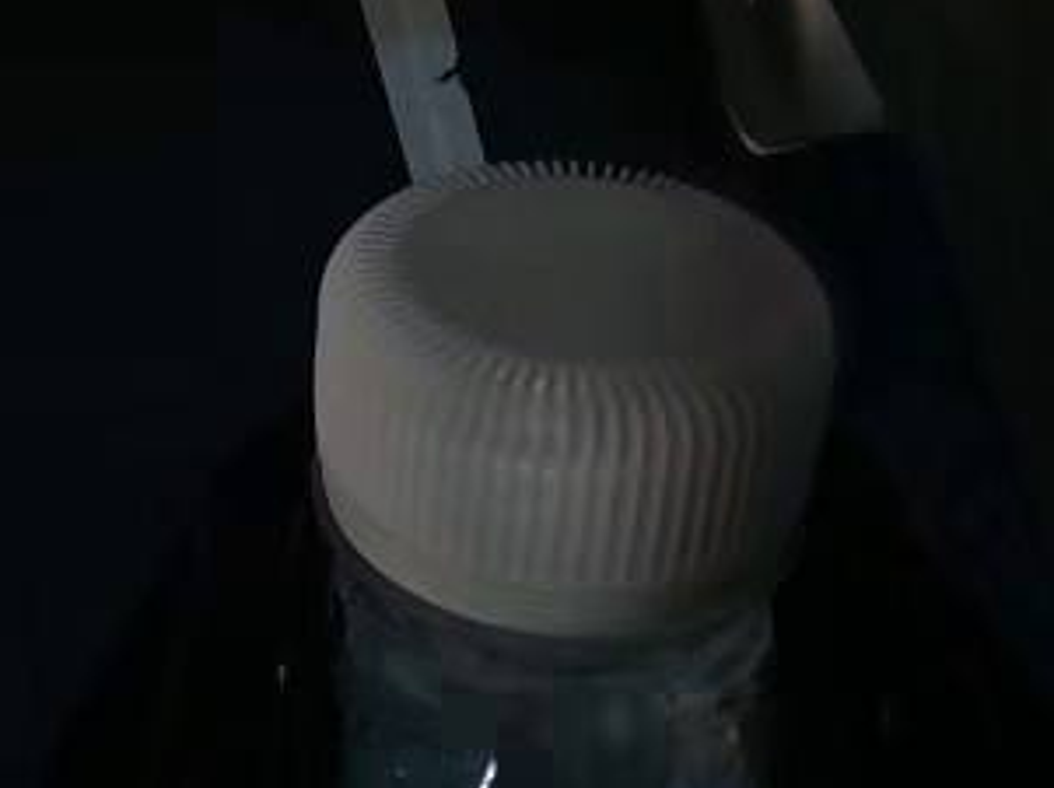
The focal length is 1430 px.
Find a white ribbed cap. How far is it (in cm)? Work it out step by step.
Pixel: (569, 355)
Edges: (318, 383), (824, 417)
Size in the image = sqrt((824 - 318)^2 + (417 - 383)^2) = 507 px
True size ≈ 2.6 cm
Distance = focal length * true size / size in the image = 1430 * 2.6 / 507 = 7.3 cm
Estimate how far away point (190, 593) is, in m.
0.074
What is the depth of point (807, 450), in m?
0.072
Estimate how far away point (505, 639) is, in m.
0.072
